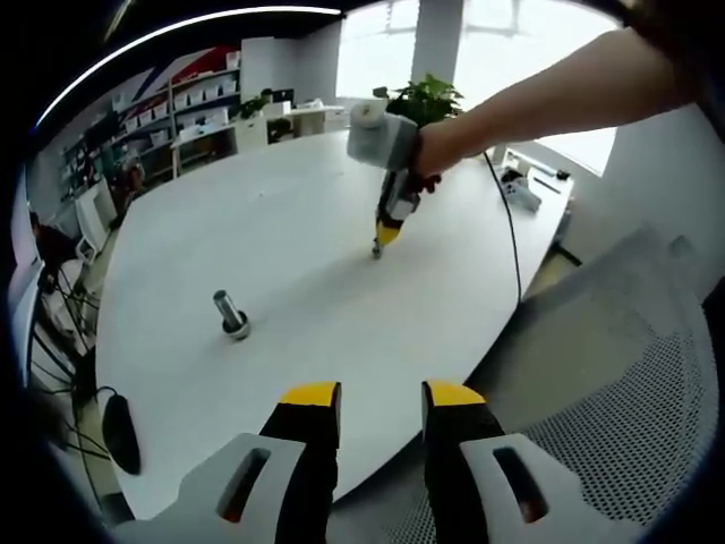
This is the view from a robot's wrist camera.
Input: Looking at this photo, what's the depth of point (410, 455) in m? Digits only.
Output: 0.186
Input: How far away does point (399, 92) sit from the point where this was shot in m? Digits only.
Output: 0.818
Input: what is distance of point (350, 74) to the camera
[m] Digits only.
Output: 2.807
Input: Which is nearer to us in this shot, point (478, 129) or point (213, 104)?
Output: point (478, 129)
